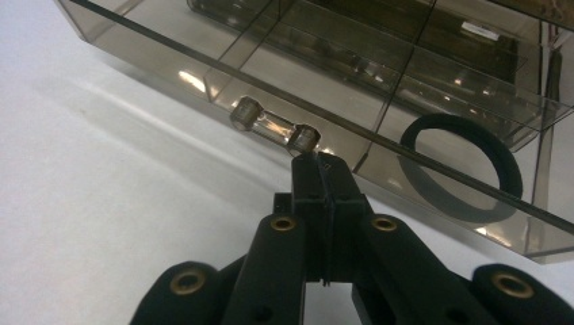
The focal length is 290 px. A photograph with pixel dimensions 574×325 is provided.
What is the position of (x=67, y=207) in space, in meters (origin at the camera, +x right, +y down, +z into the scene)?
(-0.096, 0.020, 0.128)

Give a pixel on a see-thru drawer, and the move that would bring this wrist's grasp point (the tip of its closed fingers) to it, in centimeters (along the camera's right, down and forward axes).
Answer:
[169, 50], offset (-5.5, -5.2, 0.3)

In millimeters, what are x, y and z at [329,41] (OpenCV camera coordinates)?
(27, -74, 178)

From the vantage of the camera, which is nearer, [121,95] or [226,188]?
[226,188]

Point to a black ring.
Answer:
(460, 165)

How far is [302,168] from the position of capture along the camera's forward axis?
0.10m

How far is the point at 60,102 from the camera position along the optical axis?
15.6cm

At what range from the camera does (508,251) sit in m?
0.14

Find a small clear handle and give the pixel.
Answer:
(274, 126)

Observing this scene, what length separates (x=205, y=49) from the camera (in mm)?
190

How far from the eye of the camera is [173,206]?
0.13m

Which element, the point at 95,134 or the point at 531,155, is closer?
the point at 95,134

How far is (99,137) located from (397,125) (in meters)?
0.16

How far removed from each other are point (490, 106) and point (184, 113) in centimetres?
17.2

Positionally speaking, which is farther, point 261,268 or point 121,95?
point 121,95

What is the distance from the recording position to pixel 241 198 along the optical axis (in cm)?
14.0

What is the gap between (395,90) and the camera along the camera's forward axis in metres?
0.18

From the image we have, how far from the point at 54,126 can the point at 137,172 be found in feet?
0.17

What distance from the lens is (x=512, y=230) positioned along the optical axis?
0.345 ft

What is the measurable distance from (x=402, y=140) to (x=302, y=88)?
7.6 cm
